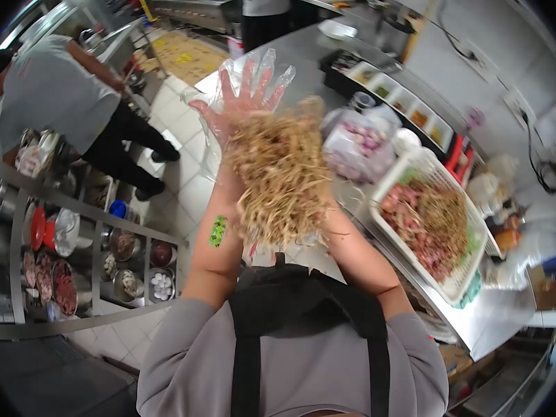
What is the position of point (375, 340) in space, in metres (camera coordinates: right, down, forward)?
(0.120, 0.159, 0.203)

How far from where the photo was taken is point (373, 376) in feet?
0.51

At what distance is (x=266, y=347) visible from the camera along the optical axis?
19.9cm

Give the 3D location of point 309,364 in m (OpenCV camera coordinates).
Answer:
(0.034, 0.165, 0.180)

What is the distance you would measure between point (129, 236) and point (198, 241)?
0.72 m

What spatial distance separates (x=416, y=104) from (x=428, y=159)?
0.22 meters

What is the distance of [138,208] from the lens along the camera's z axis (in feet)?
4.45

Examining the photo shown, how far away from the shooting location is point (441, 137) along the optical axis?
50.4cm

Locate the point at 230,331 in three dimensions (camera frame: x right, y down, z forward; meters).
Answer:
(-0.054, 0.139, 0.208)

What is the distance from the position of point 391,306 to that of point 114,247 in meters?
1.01

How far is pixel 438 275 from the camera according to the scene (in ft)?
1.32

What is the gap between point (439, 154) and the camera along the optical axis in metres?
0.46

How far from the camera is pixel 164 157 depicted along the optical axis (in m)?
1.41

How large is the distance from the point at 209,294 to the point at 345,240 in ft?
0.70

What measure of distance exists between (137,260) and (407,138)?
3.799 feet

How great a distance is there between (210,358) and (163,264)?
110.2cm

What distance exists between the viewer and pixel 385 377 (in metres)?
0.15

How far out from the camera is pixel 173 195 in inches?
54.87
